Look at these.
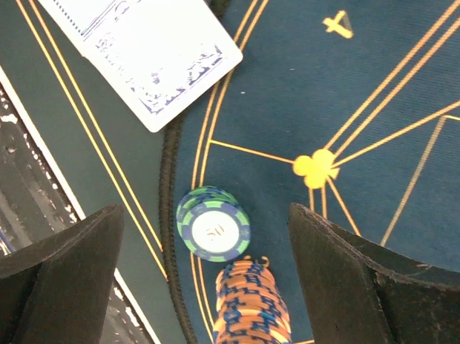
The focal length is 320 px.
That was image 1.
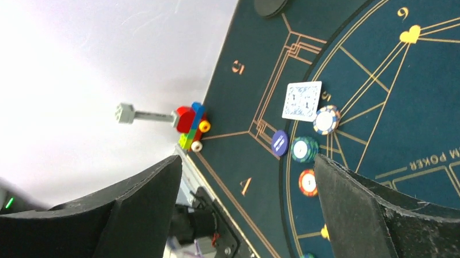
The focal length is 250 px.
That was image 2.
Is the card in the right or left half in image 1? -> Left
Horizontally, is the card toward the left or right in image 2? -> Right
